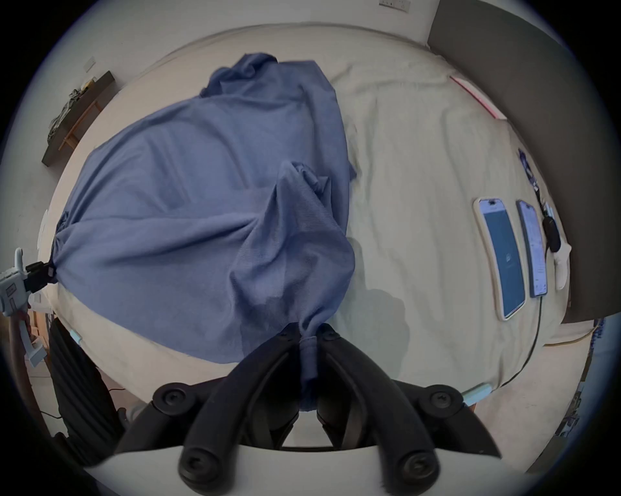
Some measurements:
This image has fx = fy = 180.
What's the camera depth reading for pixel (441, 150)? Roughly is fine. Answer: 18 cm
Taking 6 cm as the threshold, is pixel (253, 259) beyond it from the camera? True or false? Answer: true
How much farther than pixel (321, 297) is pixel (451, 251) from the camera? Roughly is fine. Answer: 3 cm
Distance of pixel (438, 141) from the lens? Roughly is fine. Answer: 18 cm
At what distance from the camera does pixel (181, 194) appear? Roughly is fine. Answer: 15 cm
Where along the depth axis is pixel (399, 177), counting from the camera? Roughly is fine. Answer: 16 cm
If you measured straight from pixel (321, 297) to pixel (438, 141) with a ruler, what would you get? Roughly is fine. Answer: 25 cm
